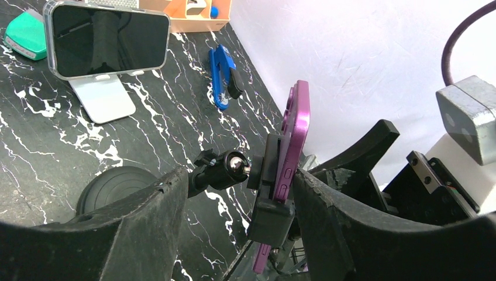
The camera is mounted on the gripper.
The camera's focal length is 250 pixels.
**Question:** Compared with the left side of the image, does the right side show more or less of the white stand @ (100, 92)?
**Answer:** less

**Question:** Which way should the gripper drift, right or left, to bump into the white stand @ (100, 92)?
**Answer:** left

